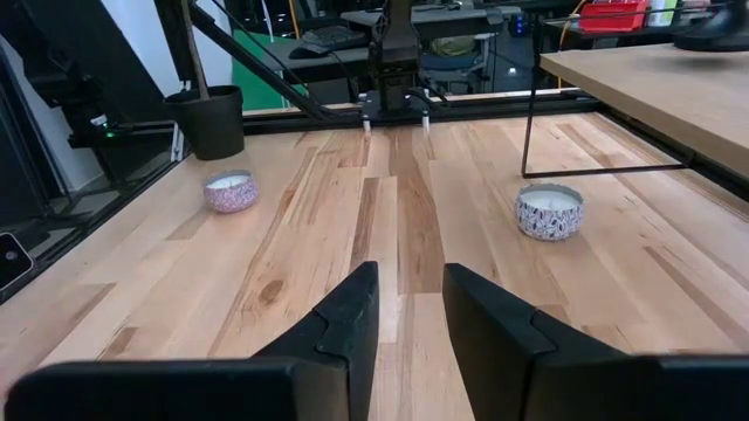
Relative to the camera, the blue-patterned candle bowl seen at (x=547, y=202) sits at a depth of 0.37 m.
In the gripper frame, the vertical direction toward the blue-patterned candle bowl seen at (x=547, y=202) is down.
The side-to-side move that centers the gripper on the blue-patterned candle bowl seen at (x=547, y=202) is 0.15 m to the right.
